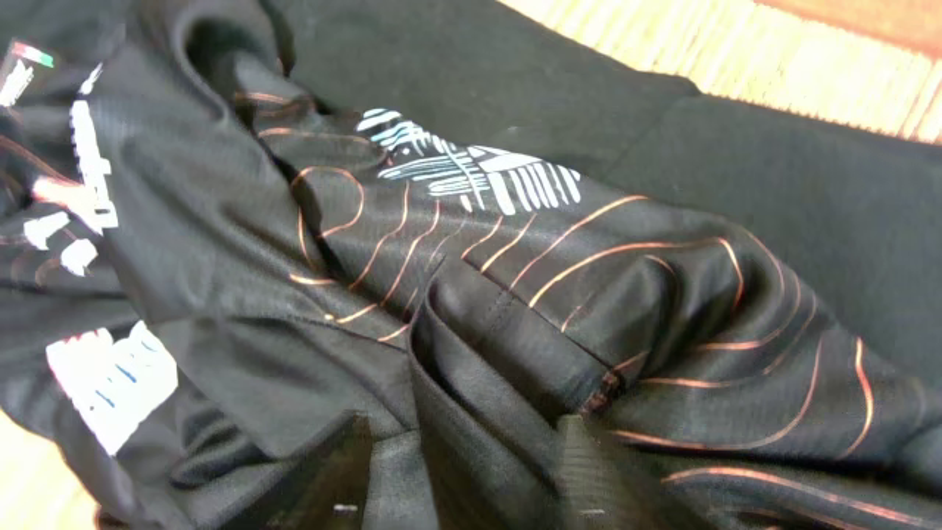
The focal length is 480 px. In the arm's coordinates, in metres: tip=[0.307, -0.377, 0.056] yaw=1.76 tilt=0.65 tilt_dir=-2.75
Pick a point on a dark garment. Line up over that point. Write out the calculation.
Dark garment: pixel (489, 345)
Going straight down, the gripper lands at: (476, 428)
Gap right in the image ≈ 0.003 m
Gap up in the image ≈ 0.019 m
Image right, in the arm's axes = (cos(yaw), sin(yaw)) = (cos(1.76), sin(1.76)) = (-0.188, 0.982)
Image up, in the arm's axes = (-sin(yaw), cos(yaw)) = (-0.982, -0.188)
Move = gap right * image right + gap up * image up = 0.003 * (-0.188, 0.982) + 0.019 * (-0.982, -0.188) = (-0.019, -0.001) m
Target = tip + move = (0.307, -0.377) + (-0.019, -0.001) = (0.288, -0.378) m
Length of the move = sqrt((-0.019)^2 + (-0.001)^2) = 0.019 m
Already lined up (within 0.02 m)? 0.019 < 0.02, so yes
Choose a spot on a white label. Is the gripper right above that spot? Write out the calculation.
White label: pixel (115, 376)
Going straight down, the gripper lands at: (476, 428)
Gap right in the image ≈ -0.121 m
Gap up in the image ≈ 0.009 m
Image right, in the arm's axes = (cos(yaw), sin(yaw)) = (cos(1.76), sin(1.76)) = (-0.188, 0.982)
Image up, in the arm's axes = (-sin(yaw), cos(yaw)) = (-0.982, -0.188)
Move = gap right * image right + gap up * image up = -0.121 * (-0.188, 0.982) + 0.009 * (-0.982, -0.188) = (0.014, -0.121) m
Target = tip + move = (0.307, -0.377) + (0.014, -0.121) = (0.321, -0.498) m
Length of the move = sqrt(0.014^2 + (-0.121)^2) = 0.122 m
Lined up (within 0.02 m)? 0.122 >= 0.02, so no
